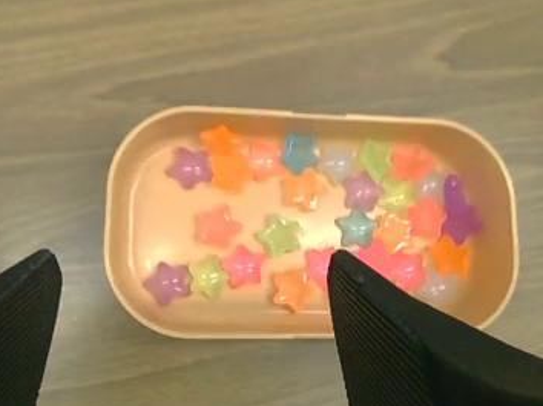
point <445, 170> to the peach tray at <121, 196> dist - 0.169 metres
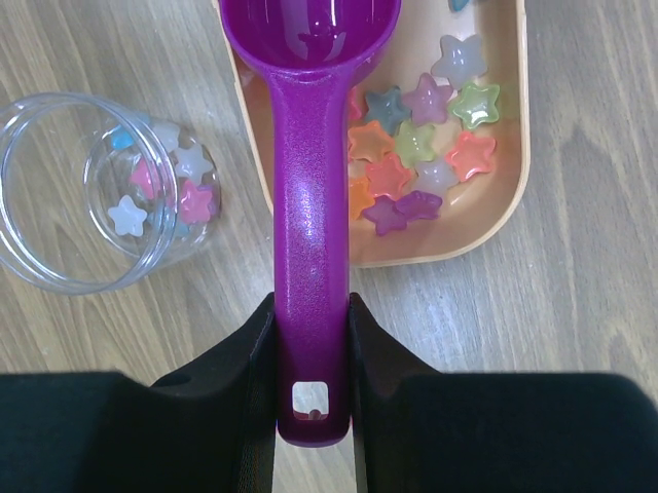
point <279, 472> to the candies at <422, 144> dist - 0.209 metres
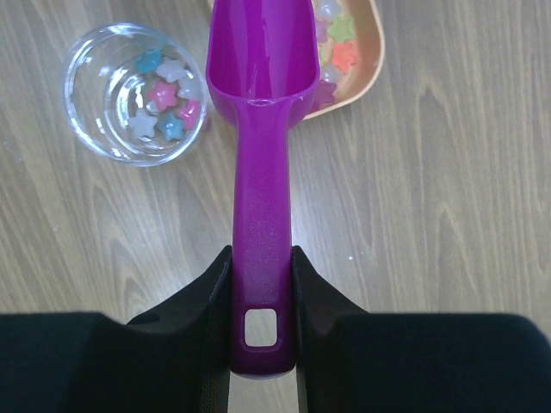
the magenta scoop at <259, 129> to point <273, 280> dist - 0.066 metres
